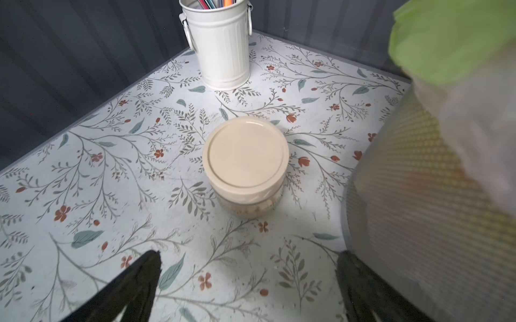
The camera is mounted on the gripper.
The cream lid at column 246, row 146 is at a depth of 16 centimeters.
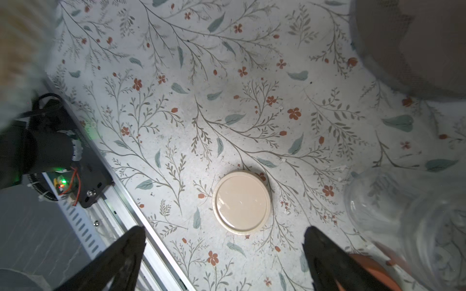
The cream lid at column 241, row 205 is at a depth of 22 centimeters.
